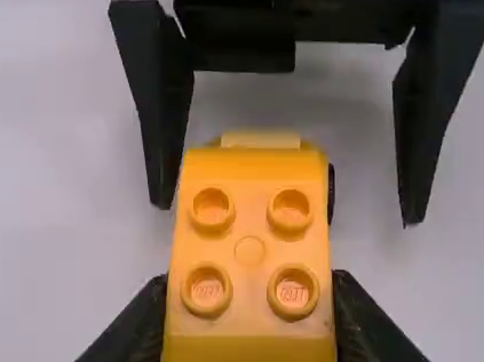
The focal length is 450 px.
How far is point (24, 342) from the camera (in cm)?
17.5
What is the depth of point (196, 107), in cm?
24.4
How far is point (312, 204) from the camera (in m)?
0.09
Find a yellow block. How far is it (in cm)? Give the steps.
Pixel: (251, 354)
Edges: (168, 268), (331, 268)
Span in the image = 331 - 168 = 163 px
Real span: about 3.1 cm
Distance from the camera = focal length * real span / span in the image = 450 * 3.1 / 163 = 8.6 cm
